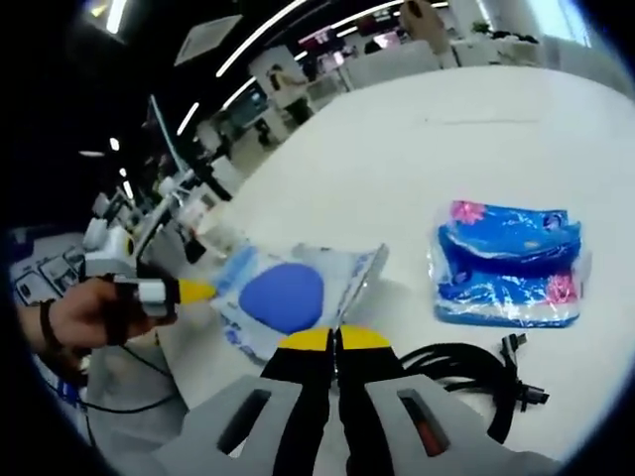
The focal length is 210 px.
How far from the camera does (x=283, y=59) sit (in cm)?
283.3

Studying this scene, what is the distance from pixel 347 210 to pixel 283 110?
3673mm

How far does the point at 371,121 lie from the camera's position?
447 millimetres

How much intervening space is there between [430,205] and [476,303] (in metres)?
0.117

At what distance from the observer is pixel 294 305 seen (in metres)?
0.162

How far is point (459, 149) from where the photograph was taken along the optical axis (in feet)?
0.761

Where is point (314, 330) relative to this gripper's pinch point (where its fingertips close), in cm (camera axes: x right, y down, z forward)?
(-1.8, -0.7, -3.2)

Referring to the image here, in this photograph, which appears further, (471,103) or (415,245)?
(471,103)

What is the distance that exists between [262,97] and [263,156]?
1253 millimetres

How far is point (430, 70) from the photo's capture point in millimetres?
673

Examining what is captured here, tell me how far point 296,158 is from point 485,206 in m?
0.456

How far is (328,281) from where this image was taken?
0.536 feet

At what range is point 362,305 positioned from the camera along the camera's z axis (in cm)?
17.0

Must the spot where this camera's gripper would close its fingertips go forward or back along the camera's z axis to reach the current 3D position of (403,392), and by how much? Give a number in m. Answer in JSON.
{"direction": "back", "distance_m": 0.076}

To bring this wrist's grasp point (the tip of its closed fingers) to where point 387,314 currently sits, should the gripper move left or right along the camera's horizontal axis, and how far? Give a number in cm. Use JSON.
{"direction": "right", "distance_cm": 3.6}

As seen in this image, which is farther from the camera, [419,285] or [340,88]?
[340,88]

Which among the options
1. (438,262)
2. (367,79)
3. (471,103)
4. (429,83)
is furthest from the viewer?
(367,79)

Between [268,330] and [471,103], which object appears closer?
[268,330]

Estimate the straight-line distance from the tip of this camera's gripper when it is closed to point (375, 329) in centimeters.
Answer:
4.0

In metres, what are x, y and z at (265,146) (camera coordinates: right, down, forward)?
(-1.210, -1.698, 3.768)

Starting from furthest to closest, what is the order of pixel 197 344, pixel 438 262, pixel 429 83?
pixel 429 83 → pixel 197 344 → pixel 438 262

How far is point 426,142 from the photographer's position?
0.920ft

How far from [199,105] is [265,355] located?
16.499 feet

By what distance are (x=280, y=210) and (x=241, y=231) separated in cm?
8.6

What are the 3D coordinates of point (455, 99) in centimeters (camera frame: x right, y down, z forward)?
(28.9, -29.9, 33.6)

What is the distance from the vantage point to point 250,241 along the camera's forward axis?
1.117ft

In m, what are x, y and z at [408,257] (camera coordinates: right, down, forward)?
(0.072, 0.022, 0.178)
